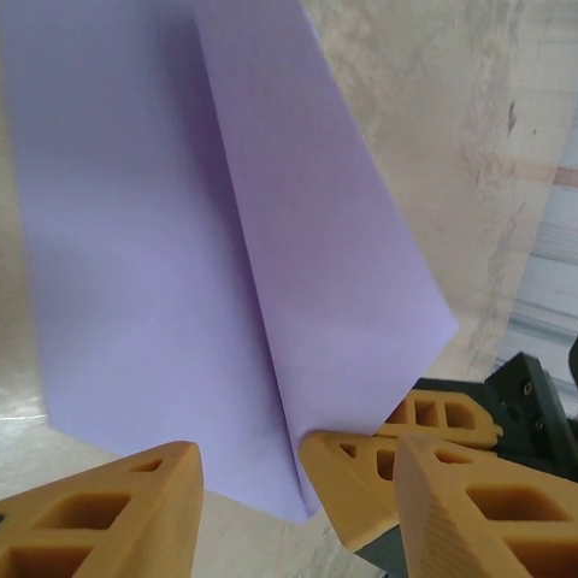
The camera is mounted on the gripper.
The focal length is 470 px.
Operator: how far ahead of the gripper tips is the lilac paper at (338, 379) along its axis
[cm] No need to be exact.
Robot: 4cm
